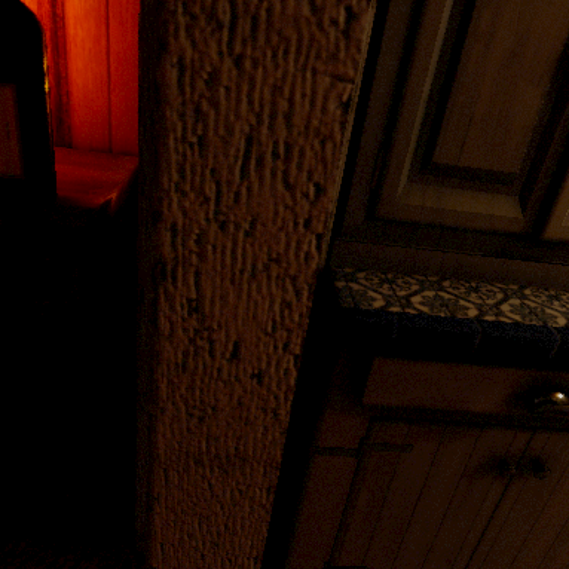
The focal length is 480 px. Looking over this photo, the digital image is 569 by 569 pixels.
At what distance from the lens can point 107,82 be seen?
44.9 inches

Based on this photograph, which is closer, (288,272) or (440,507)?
(288,272)

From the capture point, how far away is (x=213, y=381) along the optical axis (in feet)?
2.43

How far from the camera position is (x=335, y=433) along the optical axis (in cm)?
84

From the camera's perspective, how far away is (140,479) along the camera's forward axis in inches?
41.4

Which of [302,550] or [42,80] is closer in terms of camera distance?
[42,80]

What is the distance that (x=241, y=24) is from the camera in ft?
1.65

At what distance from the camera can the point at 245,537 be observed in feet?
3.05

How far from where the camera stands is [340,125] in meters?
0.56

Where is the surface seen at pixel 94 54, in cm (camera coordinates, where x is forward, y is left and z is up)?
(111, 45, 55)

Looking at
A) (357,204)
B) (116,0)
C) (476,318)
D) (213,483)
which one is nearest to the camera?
(476,318)

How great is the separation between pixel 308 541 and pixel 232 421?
38 centimetres

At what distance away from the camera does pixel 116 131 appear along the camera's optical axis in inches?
47.2

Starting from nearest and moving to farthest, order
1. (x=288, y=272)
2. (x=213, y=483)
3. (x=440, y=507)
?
1. (x=288, y=272)
2. (x=213, y=483)
3. (x=440, y=507)

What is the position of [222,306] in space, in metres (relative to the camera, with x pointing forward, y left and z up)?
(0.68, 0.09, -0.03)

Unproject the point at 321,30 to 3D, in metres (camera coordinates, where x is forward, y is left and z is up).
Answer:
(0.51, -0.04, 0.28)

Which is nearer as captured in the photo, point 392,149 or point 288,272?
point 288,272

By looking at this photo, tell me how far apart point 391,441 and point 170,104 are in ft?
2.17

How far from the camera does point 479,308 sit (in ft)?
2.54

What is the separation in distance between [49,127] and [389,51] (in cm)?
58

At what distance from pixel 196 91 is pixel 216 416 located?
1.63ft

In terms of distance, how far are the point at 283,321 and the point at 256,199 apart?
19 centimetres

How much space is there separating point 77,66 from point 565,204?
1.09m
